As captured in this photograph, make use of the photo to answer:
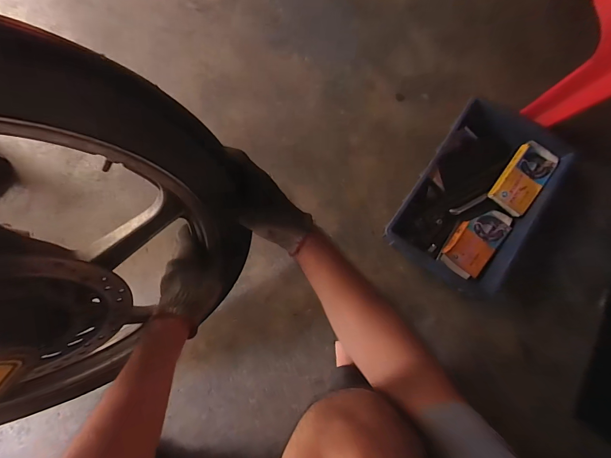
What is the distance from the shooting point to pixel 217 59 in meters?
0.802

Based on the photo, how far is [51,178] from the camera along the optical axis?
2.531ft

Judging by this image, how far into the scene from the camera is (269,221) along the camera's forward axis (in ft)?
1.297

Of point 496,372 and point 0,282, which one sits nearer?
point 0,282

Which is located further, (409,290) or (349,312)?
(409,290)

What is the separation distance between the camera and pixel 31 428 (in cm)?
67.5

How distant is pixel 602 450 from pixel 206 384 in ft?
2.540

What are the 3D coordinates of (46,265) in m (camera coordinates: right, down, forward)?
(-0.248, 0.035, 0.311)

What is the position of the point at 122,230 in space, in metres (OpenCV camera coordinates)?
(-0.218, 0.002, 0.388)

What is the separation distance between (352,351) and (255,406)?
1.215 feet

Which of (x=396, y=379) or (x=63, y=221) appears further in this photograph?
(x=63, y=221)

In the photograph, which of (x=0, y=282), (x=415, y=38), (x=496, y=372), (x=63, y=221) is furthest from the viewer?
(x=415, y=38)

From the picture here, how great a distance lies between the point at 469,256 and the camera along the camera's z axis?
2.264 ft

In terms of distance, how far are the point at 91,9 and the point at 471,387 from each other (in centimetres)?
129.3

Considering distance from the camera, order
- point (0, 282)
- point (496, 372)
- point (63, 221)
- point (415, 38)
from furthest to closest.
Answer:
point (415, 38) → point (63, 221) → point (496, 372) → point (0, 282)

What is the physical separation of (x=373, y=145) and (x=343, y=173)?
0.095 meters

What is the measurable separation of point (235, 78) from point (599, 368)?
43.49 inches

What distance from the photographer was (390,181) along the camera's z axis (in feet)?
2.441

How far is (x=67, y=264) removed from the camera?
0.322m

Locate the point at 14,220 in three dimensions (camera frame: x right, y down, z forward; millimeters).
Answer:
(-678, -21, 756)

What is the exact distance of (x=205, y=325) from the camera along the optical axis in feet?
2.315

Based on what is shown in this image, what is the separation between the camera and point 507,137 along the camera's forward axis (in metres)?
0.762

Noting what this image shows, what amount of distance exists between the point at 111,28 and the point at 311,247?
0.840 m
